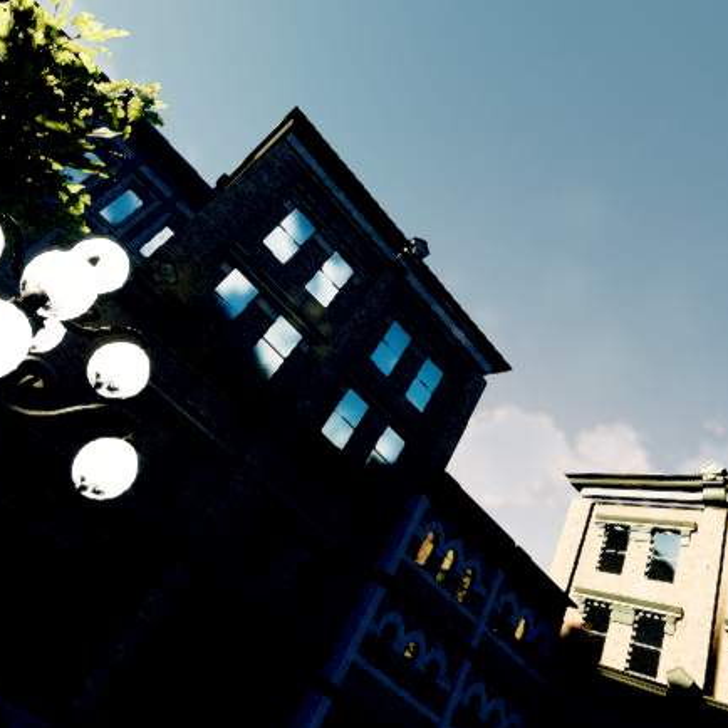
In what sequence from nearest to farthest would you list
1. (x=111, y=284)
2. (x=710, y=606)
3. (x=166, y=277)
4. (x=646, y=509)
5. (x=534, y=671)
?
(x=111, y=284)
(x=166, y=277)
(x=710, y=606)
(x=534, y=671)
(x=646, y=509)

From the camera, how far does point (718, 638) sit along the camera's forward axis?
16.4 metres

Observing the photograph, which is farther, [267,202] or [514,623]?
[514,623]

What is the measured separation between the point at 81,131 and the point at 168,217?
290 inches

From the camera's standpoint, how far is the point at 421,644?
52.2 ft

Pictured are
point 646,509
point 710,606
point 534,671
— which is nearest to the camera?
point 710,606

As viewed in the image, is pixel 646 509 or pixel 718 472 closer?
pixel 718 472

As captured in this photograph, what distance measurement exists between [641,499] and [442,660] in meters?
10.2

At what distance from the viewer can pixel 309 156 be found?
16.3m

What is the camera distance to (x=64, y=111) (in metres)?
9.61

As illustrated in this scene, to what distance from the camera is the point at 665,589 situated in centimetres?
1824

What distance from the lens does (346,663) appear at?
1426 centimetres

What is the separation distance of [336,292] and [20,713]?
1192 centimetres

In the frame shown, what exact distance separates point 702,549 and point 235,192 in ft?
61.2

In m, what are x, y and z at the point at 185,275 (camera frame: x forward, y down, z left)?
(13.81, -2.34, 4.60)

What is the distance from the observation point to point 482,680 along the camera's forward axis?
672 inches

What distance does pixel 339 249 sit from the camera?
16.8 meters

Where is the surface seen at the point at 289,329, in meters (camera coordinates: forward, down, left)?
(15.52, -1.07, 2.15)

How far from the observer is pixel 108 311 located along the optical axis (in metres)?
12.5

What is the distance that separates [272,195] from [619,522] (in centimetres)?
1742

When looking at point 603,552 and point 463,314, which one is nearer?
point 463,314

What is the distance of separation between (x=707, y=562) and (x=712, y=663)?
2.94 meters

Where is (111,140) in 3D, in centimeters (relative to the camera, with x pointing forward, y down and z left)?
(1702, -732, 818)
